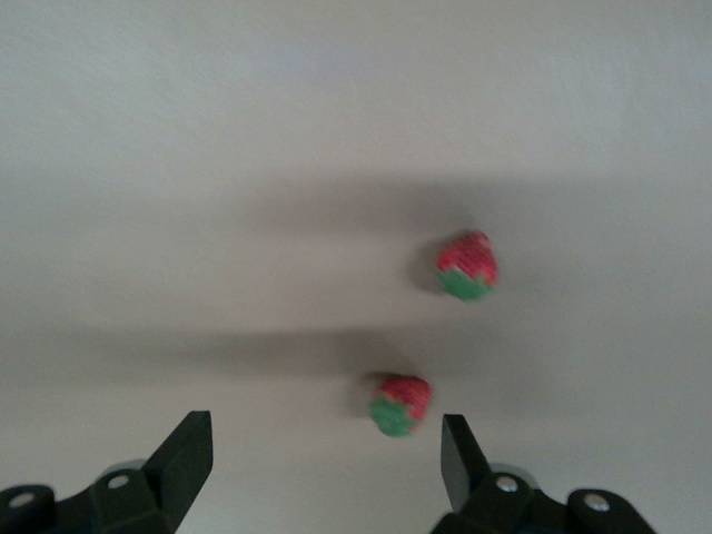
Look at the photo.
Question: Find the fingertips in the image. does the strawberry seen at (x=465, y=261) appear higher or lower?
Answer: In the image, the strawberry seen at (x=465, y=261) appears higher than the fingertips.

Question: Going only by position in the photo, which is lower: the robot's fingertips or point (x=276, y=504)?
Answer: In the photo, point (x=276, y=504) appears lower than the robot's fingertips.

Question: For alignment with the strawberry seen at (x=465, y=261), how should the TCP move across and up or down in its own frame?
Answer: The alignment correction needed for the strawberry seen at (x=465, y=261) in the gripper's frame is 65 mm right and 57 mm up.

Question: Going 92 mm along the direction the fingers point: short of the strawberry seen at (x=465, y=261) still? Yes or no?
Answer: No.

